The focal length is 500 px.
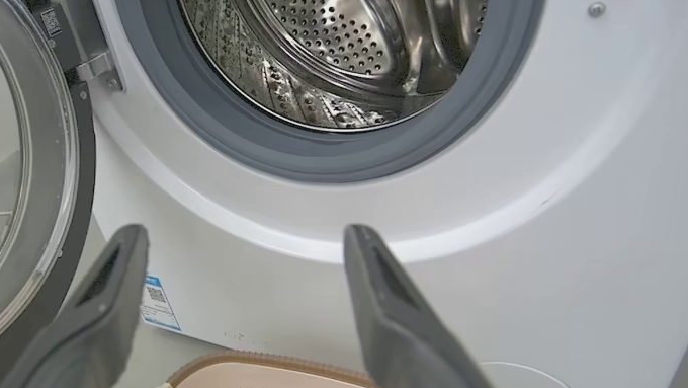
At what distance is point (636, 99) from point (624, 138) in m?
0.03

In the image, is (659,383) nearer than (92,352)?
No

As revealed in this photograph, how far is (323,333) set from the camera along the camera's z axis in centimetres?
57.4

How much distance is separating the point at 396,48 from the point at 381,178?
1.267 feet

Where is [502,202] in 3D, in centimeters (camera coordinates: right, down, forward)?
(12.1, 0.7, 43.0)

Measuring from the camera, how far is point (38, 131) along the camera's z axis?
0.42m

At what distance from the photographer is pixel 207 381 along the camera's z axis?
0.52 meters

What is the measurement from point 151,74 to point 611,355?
481mm

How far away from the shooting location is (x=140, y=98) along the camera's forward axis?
0.49 m

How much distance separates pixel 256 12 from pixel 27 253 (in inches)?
21.13

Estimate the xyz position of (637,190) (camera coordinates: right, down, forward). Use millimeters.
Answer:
(191, -2, 376)

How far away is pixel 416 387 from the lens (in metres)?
0.08

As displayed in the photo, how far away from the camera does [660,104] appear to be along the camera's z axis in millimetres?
343

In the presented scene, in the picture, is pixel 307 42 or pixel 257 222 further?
pixel 307 42

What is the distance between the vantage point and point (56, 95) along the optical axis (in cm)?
42.5

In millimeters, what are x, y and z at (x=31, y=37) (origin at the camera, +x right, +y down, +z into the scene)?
(-270, -138, 395)

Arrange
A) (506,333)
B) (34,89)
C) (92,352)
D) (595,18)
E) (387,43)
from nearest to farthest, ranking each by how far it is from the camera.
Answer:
(92,352)
(595,18)
(34,89)
(506,333)
(387,43)

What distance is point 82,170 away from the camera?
0.46 metres

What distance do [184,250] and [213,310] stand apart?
99 mm

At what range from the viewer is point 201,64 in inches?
19.84

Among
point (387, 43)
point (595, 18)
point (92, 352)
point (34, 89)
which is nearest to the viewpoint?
point (92, 352)

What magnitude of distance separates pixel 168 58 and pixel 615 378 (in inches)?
19.47

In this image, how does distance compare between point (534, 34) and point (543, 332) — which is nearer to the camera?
point (534, 34)
